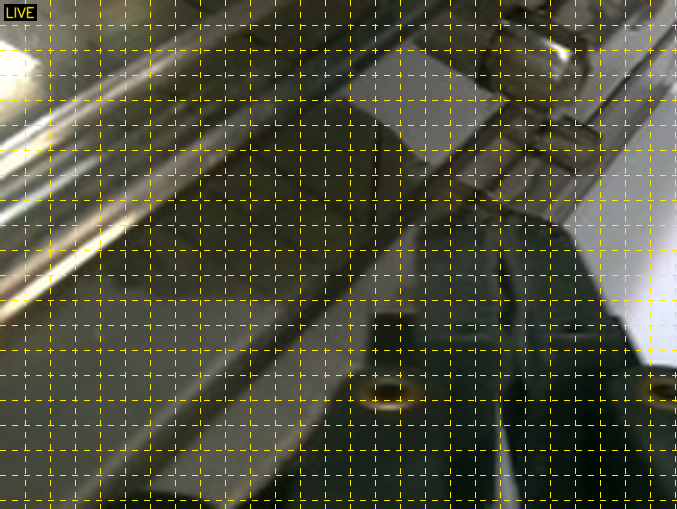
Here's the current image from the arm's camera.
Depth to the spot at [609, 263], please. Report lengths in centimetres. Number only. 17.5
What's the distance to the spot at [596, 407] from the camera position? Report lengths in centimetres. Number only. 7.1
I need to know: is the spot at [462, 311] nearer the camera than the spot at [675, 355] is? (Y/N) Y
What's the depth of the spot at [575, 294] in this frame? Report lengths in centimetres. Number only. 8.2
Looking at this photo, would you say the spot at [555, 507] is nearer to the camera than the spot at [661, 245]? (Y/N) Y
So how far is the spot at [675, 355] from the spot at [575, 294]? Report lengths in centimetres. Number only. 9.3
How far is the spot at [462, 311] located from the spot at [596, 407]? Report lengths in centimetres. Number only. 1.9
